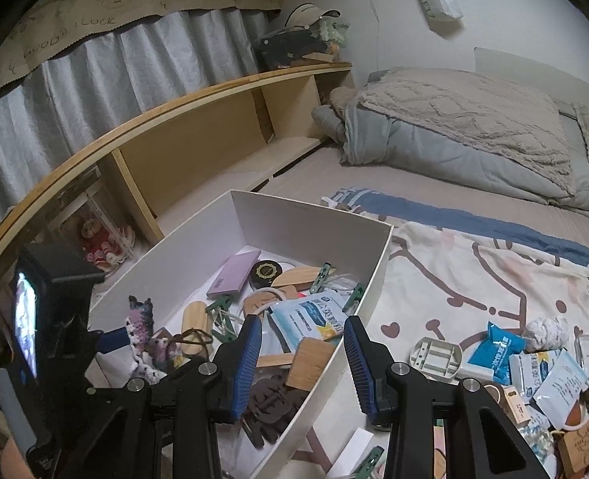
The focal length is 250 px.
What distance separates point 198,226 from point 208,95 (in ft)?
1.077

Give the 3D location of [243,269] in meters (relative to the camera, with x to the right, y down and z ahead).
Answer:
(-0.076, 0.045, 0.363)

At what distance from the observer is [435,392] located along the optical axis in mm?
58

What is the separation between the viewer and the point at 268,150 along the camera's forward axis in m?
0.892

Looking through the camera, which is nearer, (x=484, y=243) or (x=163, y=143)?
(x=484, y=243)

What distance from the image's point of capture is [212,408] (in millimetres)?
59

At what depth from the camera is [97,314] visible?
0.220 meters

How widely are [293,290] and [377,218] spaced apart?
209mm

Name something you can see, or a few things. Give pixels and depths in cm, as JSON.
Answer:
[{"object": "white tray", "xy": [436, 354], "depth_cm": 22.2}, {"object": "brown glove", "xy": [269, 400], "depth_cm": 19.3}, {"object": "white open box", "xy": [313, 220], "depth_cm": 32.4}, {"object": "wooden shelf", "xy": [205, 143], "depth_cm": 75.0}]

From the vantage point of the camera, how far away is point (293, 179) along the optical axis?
677mm

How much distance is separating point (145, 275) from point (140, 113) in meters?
0.621

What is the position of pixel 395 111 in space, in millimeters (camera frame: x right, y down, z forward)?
(269, -355, 571)

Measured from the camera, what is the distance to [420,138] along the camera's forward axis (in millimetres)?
553

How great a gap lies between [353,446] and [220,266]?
13.13 inches

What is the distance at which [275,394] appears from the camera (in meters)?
0.197

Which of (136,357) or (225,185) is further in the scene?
(225,185)

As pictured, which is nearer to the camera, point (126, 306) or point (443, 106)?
point (126, 306)

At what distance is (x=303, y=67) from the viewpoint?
0.676 metres
